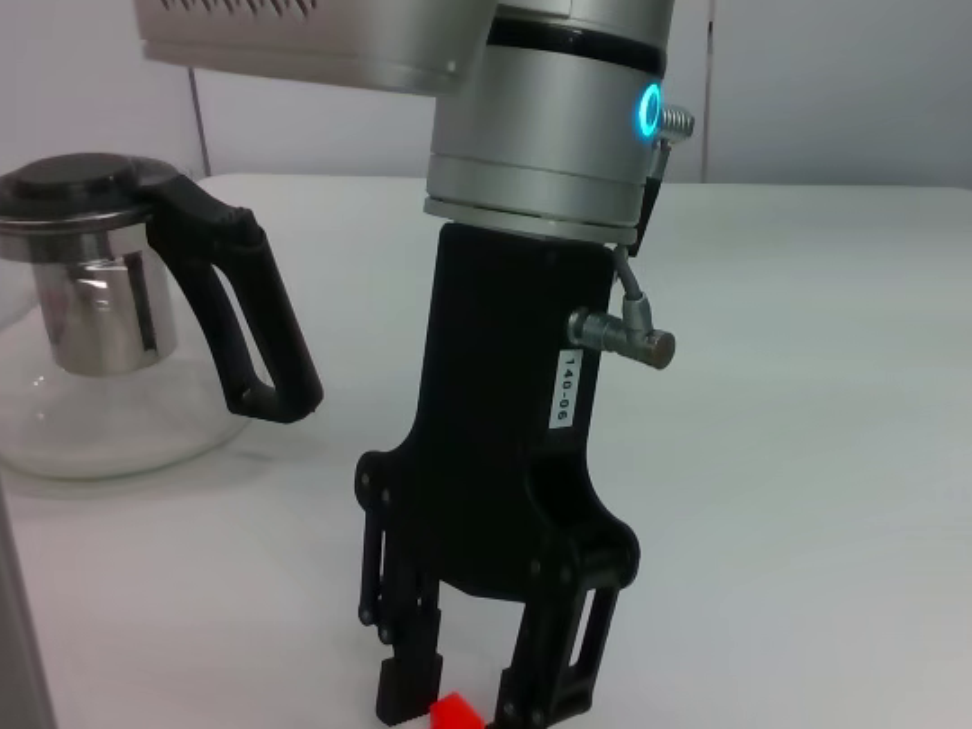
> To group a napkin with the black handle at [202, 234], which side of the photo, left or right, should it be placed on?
left
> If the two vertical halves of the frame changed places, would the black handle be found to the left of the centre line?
no
